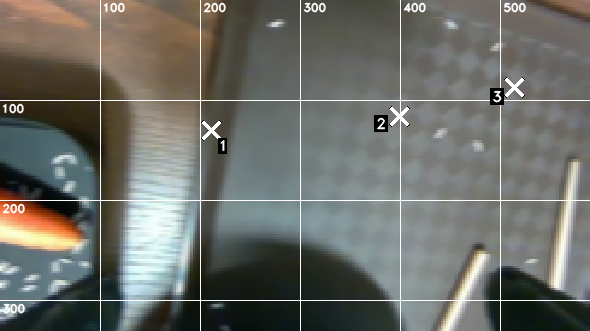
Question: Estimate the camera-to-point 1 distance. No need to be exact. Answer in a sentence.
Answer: The distance from the camera to point 1 is 20 centimeters.

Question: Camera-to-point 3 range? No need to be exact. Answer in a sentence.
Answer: The distance from the camera to point 3 is 23 centimeters.

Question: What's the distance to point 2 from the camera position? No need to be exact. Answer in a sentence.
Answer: Point 2 has a depth from the camera of 22 centimeters.

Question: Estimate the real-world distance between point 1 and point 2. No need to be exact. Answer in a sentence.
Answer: In the real scene, point 1 and point 2 are separated by 11 centimeters, point to point.

